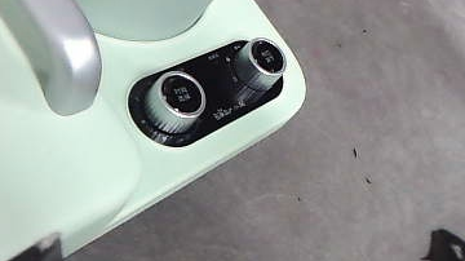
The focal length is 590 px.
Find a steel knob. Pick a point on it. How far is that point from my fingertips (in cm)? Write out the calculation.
Where the fingertips would meet: at (252, 251), depth: about 12.3 cm
Steel knob: at (176, 97), depth: about 35.3 cm
Forward = object depth - fingertip depth = 35.3 - 12.3 = 23.0 cm
Right of the fingertips: about -4.4 cm
Down from the fingertips: about -3.7 cm
Straight-line distance = sqrt(forward^2 + right^2 + down^2) = sqrt(23.0^2 + (-4.4)^2 + (-3.7)^2) = 23.7 cm
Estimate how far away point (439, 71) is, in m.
0.664
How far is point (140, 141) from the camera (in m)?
0.343
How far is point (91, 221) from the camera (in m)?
0.275
